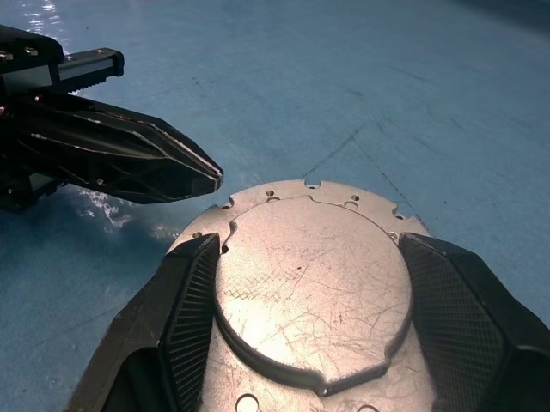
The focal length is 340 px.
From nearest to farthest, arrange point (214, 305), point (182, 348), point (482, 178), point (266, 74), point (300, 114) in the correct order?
1. point (182, 348)
2. point (214, 305)
3. point (482, 178)
4. point (300, 114)
5. point (266, 74)

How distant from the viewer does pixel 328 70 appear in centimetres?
26.5

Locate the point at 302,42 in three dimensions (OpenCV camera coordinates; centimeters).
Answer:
(2.8, -14.5, 29.7)

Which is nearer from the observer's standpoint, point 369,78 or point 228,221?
point 228,221

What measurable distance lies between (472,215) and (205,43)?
24.3 centimetres

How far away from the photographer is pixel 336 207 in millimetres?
112

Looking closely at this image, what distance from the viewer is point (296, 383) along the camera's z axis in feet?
0.258

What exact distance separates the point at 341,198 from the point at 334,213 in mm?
13

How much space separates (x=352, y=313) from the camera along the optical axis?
8.6cm

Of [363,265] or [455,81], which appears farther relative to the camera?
[455,81]

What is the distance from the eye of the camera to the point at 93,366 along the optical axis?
0.057 meters

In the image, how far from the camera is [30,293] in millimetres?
129

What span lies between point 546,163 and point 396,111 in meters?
0.094

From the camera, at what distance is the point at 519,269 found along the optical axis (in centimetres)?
15.2

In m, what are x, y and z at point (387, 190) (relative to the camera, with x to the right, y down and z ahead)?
(0.062, -0.008, 0.179)

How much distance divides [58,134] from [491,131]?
24.5 cm

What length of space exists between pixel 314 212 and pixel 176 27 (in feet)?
0.900

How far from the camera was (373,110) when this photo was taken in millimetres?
229

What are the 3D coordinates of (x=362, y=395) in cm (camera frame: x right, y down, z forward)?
(2.1, 4.3, 7.7)

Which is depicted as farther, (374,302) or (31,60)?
(31,60)

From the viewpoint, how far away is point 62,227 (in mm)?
149

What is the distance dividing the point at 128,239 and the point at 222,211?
5.5 cm

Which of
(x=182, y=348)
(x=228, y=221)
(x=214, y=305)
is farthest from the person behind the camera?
(x=228, y=221)
